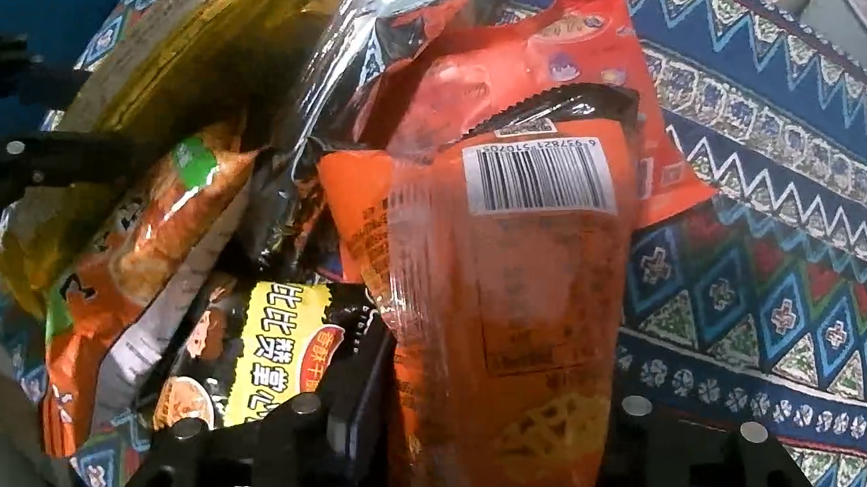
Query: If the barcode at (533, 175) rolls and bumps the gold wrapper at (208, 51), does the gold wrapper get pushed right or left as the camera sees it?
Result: left
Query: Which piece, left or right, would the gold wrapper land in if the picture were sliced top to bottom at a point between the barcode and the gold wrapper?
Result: left
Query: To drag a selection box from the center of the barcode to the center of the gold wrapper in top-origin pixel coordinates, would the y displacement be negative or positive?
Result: negative
